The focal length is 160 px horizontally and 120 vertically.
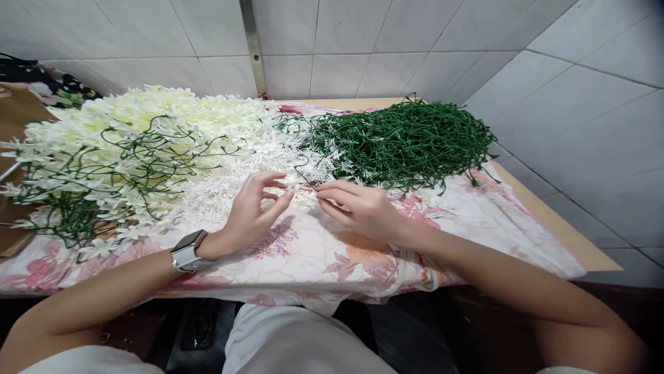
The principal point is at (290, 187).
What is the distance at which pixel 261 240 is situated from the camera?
9.55 inches

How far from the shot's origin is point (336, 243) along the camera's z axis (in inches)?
9.27

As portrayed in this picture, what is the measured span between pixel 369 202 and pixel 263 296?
16.05 inches

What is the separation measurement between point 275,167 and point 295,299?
402 mm

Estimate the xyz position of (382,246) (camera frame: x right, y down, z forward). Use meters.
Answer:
(0.131, 0.112, 0.232)

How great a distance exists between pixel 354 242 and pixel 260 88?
2.073 feet

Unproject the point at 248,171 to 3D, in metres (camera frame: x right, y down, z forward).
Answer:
(-0.069, -0.034, 0.266)

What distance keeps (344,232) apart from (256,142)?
26.6 centimetres

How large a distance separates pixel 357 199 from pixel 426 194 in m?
0.199

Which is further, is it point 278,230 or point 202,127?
point 202,127

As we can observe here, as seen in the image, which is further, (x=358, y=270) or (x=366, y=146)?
(x=366, y=146)

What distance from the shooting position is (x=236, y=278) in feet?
0.699

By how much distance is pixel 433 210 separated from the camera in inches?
10.47

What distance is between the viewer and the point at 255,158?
0.908 ft

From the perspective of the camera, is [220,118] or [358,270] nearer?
[358,270]

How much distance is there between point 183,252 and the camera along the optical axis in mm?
181

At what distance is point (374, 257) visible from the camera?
0.222 m

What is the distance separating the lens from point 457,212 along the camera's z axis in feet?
0.871

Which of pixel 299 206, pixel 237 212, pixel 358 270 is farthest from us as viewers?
pixel 299 206

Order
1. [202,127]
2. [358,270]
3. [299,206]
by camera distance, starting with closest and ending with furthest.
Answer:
[358,270], [299,206], [202,127]

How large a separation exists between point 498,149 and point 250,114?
2.298ft

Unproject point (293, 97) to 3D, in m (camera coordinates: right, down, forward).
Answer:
(0.009, -0.375, 0.518)

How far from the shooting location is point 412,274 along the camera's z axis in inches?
8.42
